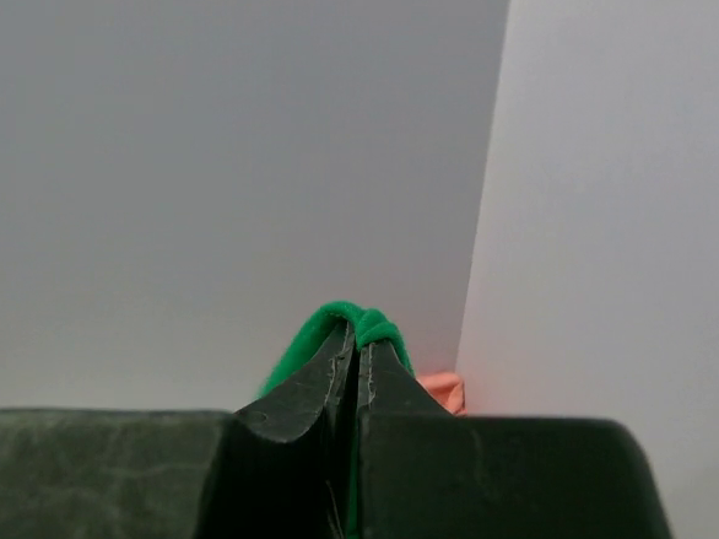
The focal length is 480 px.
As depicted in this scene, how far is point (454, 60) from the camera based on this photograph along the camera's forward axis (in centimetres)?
59.5

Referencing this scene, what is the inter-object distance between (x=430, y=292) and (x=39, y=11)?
60.6 cm

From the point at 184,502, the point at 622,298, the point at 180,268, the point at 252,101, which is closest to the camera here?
the point at 184,502

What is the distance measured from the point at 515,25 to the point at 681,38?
0.886 ft

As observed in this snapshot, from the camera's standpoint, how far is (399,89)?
1.983ft

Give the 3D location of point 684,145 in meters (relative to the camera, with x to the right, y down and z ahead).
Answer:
(0.237, -0.090, 0.339)

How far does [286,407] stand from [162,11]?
0.58m

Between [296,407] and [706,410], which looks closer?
[296,407]

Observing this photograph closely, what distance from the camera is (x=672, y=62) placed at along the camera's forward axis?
0.35m

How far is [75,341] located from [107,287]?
0.11 meters

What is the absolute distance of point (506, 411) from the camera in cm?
67.3

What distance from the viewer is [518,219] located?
0.60 meters

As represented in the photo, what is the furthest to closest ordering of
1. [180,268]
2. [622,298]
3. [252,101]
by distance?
[180,268]
[252,101]
[622,298]

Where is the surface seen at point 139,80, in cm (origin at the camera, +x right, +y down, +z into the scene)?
(-25.4, -21.8, 56.3)

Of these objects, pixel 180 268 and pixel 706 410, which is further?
pixel 180 268

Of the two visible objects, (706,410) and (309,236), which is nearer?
(706,410)

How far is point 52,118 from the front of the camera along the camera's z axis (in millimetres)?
573

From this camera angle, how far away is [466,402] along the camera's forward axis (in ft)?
2.70

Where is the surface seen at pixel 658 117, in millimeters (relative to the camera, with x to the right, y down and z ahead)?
(232, -118, 362)

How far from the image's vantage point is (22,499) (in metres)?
0.03

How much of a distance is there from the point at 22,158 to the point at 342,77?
0.40 meters

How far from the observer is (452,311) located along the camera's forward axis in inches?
31.61

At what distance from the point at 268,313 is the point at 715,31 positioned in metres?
0.63
